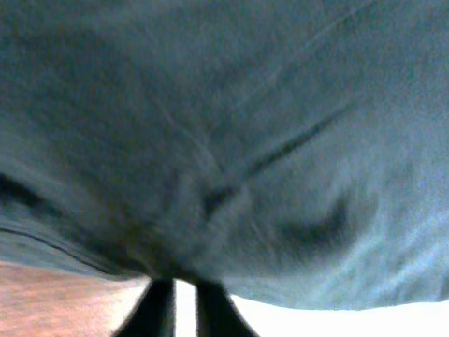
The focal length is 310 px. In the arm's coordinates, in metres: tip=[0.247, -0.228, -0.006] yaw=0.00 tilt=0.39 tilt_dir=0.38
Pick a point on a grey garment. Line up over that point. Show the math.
Grey garment: at (231, 143)
Where the gripper would land: (175, 261)
Error right in the image ≈ 0.020 m
Error up in the image ≈ 0.039 m
Image right, in the arm's axes = (cos(yaw), sin(yaw)) = (cos(0.00), sin(0.00)) = (1.000, 0.000)
Image up, in the arm's axes = (-sin(yaw), cos(yaw)) = (0.000, 1.000)
Move = error right × image right + error up × image up = 0.020 × (1.000, 0.000) + 0.039 × (0.000, 1.000) = (0.020, 0.039) m
Goal = tip + move = (0.247, -0.228) + (0.020, 0.039) = (0.267, -0.189) m
Distance to move = √(0.020² + 0.039²) = 0.044 m
Lined up before the move (within 0.02 m)? 0.044 ≥ 0.02, so no
